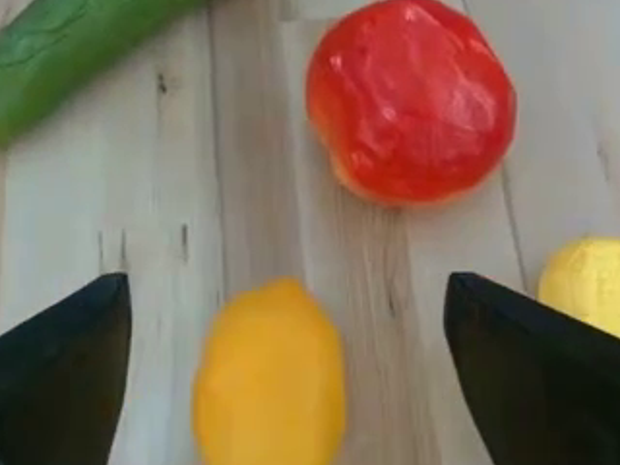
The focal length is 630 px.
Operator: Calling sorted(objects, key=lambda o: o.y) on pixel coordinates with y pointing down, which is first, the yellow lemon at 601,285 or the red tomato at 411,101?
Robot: the red tomato
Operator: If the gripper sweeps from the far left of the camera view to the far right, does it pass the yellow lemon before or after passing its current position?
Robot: after
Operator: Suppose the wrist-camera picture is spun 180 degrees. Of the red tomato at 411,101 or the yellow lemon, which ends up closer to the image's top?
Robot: the yellow lemon
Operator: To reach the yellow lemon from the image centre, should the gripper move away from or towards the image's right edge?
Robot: towards
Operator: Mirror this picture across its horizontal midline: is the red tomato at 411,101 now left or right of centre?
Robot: right
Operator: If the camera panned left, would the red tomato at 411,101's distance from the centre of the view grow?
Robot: yes
